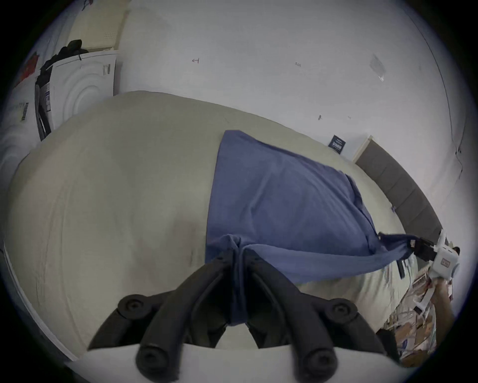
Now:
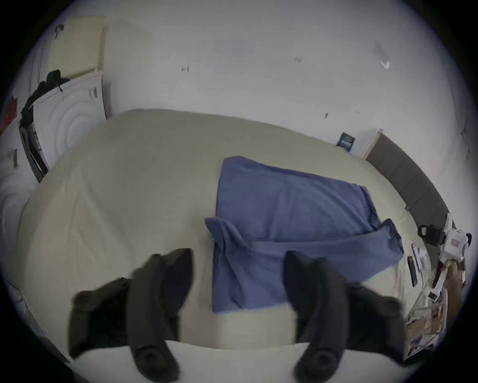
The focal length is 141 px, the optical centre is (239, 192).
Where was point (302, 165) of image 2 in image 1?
[292, 150]
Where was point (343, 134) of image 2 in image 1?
[335, 137]
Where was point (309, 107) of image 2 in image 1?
[304, 107]
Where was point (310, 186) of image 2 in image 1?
[299, 164]
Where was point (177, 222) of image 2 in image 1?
[181, 167]
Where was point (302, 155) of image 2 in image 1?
[293, 144]
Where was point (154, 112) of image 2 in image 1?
[160, 95]
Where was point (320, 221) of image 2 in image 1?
[308, 189]
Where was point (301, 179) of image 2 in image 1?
[291, 157]
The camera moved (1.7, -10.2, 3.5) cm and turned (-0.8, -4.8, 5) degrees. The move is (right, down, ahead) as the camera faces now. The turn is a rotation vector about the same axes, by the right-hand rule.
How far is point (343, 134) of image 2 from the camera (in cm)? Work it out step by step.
Same point in image 1: (335, 137)
Lens distortion: too large to triangulate
Depth by eye ~ 88.6 cm
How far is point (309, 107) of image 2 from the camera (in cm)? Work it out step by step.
Same point in image 1: (304, 107)
Lens distortion: too large to triangulate
Depth by eye ~ 76.9 cm
